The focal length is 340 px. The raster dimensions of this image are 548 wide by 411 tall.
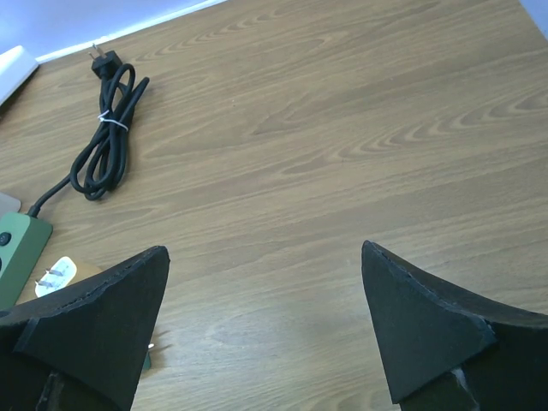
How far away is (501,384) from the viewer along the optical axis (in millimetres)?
60

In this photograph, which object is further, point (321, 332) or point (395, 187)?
point (395, 187)

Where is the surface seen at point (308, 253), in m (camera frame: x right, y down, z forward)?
(0.029, 0.040, 0.303)

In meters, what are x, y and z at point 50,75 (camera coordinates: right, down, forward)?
(-0.341, -0.200, 0.506)

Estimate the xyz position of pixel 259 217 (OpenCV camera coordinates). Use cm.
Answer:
(-1.5, 1.0, 32.8)

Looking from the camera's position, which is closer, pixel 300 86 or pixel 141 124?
pixel 300 86

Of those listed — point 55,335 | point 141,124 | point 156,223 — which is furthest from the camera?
point 141,124

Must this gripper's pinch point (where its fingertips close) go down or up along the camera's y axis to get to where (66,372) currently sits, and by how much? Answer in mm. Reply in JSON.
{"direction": "down", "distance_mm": 20}

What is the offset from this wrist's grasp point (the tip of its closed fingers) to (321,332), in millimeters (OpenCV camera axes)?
(42, 82, 124)

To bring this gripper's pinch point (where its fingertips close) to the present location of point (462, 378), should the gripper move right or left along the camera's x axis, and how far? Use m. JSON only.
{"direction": "right", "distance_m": 0.044}

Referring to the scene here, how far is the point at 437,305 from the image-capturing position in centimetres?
8.0

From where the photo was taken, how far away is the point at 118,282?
0.106 metres

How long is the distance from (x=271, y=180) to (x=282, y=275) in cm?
9.8

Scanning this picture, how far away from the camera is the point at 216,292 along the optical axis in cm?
30.8

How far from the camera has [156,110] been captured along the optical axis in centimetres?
42.3

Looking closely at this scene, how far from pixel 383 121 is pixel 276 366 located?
0.250m

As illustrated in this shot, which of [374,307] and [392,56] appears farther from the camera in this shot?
[392,56]

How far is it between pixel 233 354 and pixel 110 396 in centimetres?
19.6

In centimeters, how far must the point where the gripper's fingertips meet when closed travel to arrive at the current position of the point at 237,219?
18.7

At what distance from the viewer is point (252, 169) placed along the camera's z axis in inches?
13.92

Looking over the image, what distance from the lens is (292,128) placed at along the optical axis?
363 mm

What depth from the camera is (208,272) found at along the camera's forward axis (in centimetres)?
31.7

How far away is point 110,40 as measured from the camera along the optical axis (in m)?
0.509

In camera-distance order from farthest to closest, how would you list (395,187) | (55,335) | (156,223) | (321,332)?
(156,223)
(395,187)
(321,332)
(55,335)

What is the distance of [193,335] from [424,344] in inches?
9.82

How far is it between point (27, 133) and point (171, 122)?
0.226 m

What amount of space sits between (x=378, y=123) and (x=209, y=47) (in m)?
0.255
